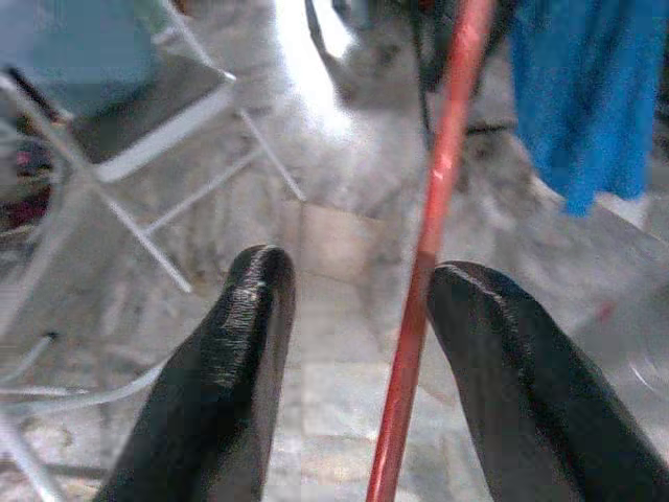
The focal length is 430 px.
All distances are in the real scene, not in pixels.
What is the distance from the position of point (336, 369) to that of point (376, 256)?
0.950 ft

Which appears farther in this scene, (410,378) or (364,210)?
(364,210)

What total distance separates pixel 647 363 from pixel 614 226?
0.772 metres

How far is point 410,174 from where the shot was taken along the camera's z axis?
1168 millimetres

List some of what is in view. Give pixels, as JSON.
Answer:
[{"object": "red hanger", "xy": [433, 230]}]

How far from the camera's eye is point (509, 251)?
0.944 meters

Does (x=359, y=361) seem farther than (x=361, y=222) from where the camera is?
No

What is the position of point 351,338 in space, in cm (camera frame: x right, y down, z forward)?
(3.0, 18.9, 91.3)

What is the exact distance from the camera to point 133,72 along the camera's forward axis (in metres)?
0.975

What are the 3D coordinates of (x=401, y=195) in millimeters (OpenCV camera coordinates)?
(170, -149, 1128)

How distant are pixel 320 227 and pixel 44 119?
26.50 inches

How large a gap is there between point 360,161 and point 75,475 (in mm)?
1022

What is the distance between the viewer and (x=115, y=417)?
0.925 metres

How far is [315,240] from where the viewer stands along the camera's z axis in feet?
3.611

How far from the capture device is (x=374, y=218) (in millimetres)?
1101

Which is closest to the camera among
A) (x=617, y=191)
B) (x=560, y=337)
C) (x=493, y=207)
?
(x=560, y=337)

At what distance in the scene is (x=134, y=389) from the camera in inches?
32.77

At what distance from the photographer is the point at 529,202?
1.015 m
